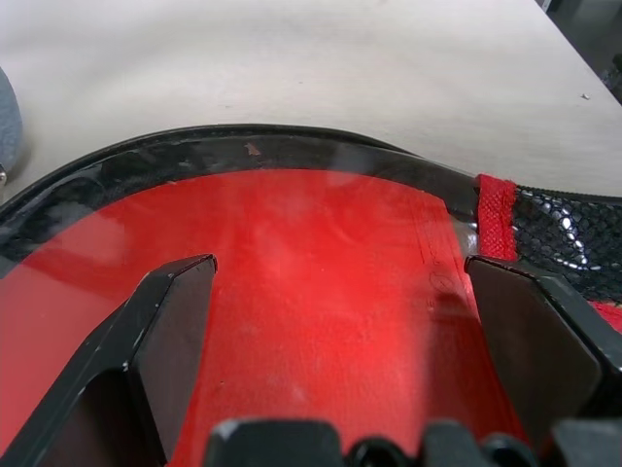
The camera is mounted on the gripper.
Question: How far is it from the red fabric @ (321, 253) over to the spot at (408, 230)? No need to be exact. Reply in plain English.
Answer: Between the red fabric @ (321, 253) and the spot at (408, 230), the distance is 0.03 meters.

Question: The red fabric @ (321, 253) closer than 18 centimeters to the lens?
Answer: yes

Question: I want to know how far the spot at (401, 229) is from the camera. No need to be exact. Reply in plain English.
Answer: The spot at (401, 229) has a depth from the camera of 0.12 meters.

